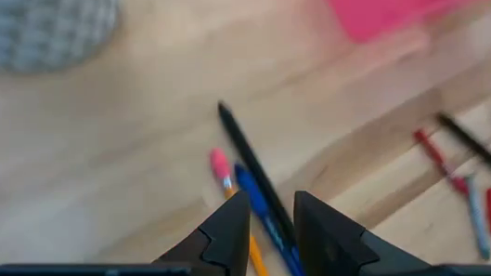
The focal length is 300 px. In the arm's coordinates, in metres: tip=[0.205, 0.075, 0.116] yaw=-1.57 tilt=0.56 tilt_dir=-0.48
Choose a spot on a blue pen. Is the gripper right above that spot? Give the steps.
Blue pen: at (269, 230)
Where the gripper would land: (214, 202)
Error right in the image ≈ 0.045 m
Error up in the image ≈ -0.022 m
Image right, in the arm's axes = (cos(yaw), sin(yaw)) = (cos(-1.57), sin(-1.57)) = (0.001, -1.000)
Image up, in the arm's axes = (-sin(yaw), cos(yaw)) = (1.000, 0.001)
Move = error right × image right + error up × image up = 0.045 × (0.001, -1.000) + (-0.022) × (1.000, 0.001) = (-0.022, -0.045) m
Goal = tip + move = (0.205, 0.075) + (-0.022, -0.045) = (0.183, 0.030) m
Length of the move = √((-0.022)² + (-0.045)²) = 0.050 m
Lined up (within 0.02 m)? 0.050 ≥ 0.02, so no
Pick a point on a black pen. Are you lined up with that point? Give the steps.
Black pen: at (251, 165)
Where the gripper would land: (214, 202)
Error right in the image ≈ 0.029 m
Error up in the image ≈ 0.030 m
Image right, in the arm's axes = (cos(yaw), sin(yaw)) = (cos(-1.57), sin(-1.57)) = (0.001, -1.000)
Image up, in the arm's axes = (-sin(yaw), cos(yaw)) = (1.000, 0.001)
Move = error right × image right + error up × image up = 0.029 × (0.001, -1.000) + 0.030 × (1.000, 0.001) = (0.030, -0.029) m
Goal = tip + move = (0.205, 0.075) + (0.030, -0.029) = (0.235, 0.046) m
Length of the move = √(0.030² + (-0.029)²) = 0.042 m
Lined up (within 0.02 m)? 0.042 ≥ 0.02, so no
